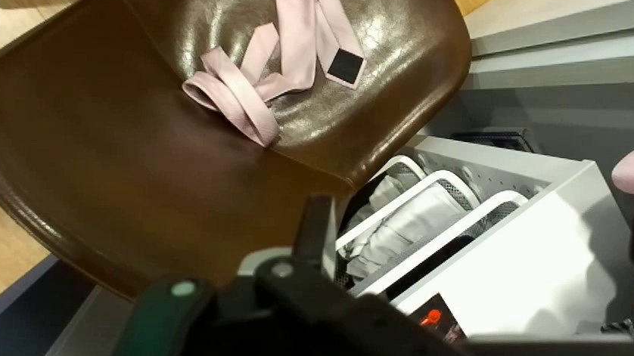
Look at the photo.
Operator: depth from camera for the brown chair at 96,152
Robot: 591 mm
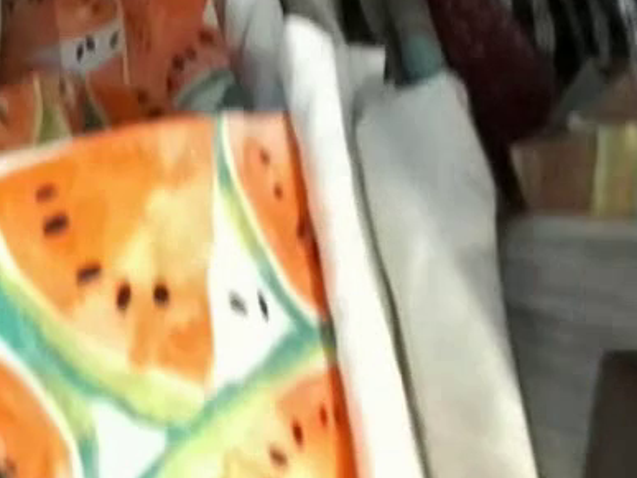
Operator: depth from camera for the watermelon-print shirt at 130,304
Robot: 266 mm
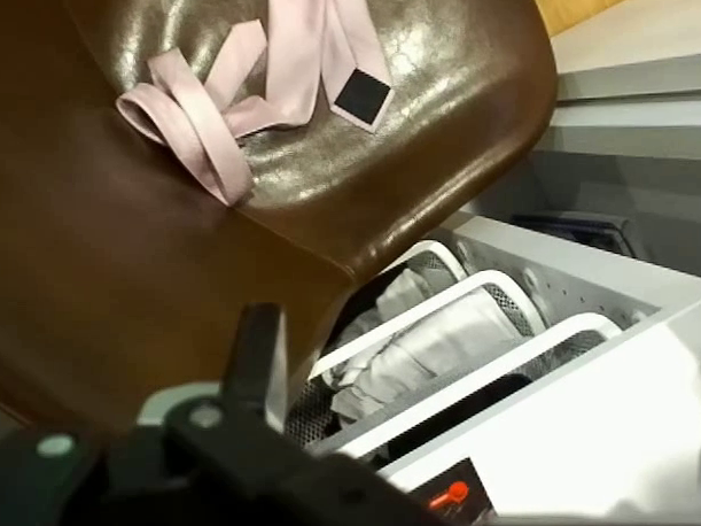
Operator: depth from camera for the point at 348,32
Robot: 835 mm
